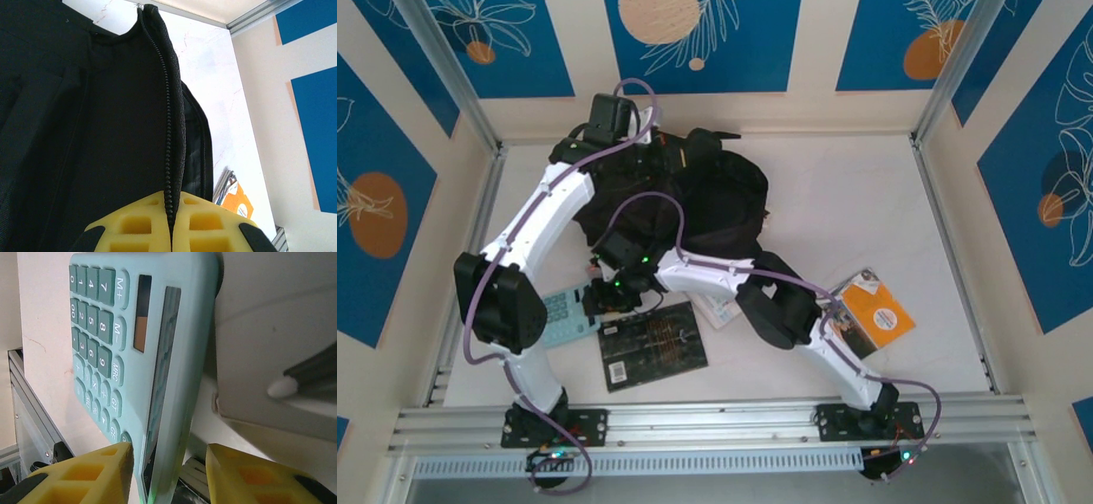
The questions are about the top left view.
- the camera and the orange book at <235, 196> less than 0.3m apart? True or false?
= False
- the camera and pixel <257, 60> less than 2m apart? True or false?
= True
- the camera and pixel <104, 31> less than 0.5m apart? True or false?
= True
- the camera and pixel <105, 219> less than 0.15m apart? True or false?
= True
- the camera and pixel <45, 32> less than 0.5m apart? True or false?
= True
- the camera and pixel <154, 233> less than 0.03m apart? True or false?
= False
